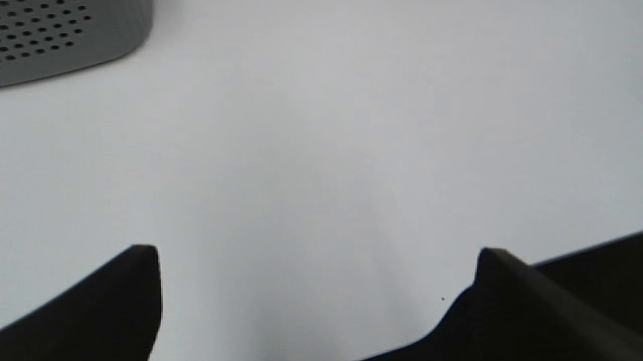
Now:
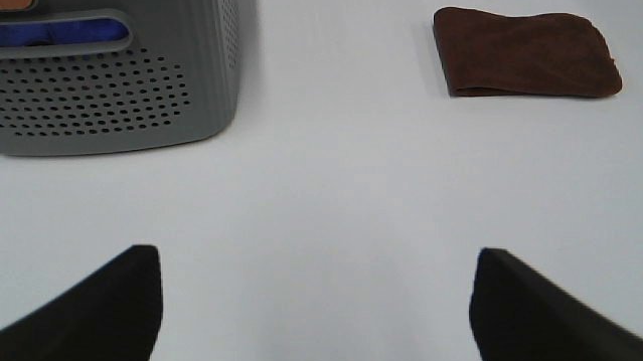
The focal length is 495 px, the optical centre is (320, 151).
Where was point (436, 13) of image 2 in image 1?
out of view
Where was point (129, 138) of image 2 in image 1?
[25, 66]
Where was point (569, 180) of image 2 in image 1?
[523, 65]
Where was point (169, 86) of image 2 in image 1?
[60, 1]
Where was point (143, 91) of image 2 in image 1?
[28, 9]
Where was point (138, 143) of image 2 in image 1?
[39, 71]
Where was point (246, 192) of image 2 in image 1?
[177, 116]
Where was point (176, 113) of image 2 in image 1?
[77, 31]
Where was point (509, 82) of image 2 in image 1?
out of view
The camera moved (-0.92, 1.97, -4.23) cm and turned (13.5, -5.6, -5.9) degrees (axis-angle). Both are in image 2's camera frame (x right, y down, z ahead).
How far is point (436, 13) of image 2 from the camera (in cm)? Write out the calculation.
Match in image 1: out of view, so can't triangulate
Estimated depth: about 60.0 cm
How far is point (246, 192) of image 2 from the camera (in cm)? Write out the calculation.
Match in image 1: (177, 116)
Lens distortion: small
With the camera's turn undone = (177, 116) rotated by (-13.5, 5.6, 5.9) degrees = (226, 221)
Disparity in y = 221 - 192 = 29 px
Pixels from centre = 221 - 151 = 70 px
Depth = (focal length * move down - pixels from centre * move ahead) / disparity = (495 * 1.97 - 70 * (-4.23)) / 29 = (975.15 - (-296.1)) / 29 = 1271.25 / 29 = 43.8 cm
